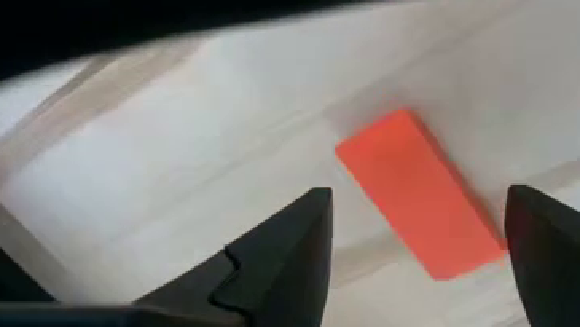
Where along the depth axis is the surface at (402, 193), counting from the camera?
The depth is 0.124 m.
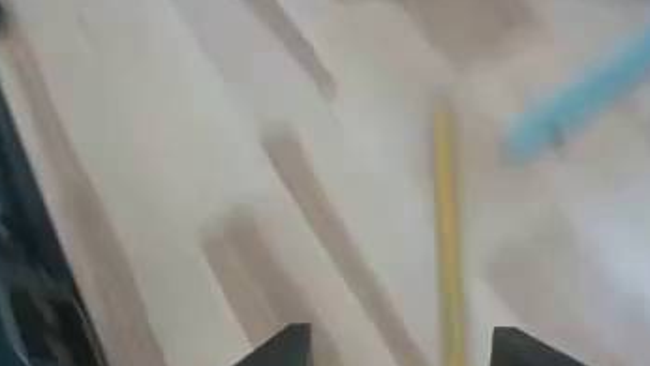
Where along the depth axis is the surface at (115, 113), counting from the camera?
The depth is 0.298 m.
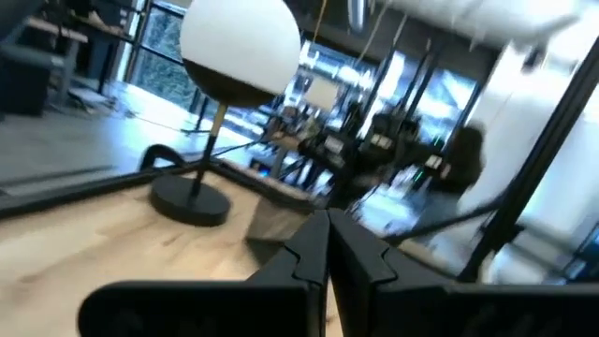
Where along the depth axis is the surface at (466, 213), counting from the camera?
The depth is 0.724 m.
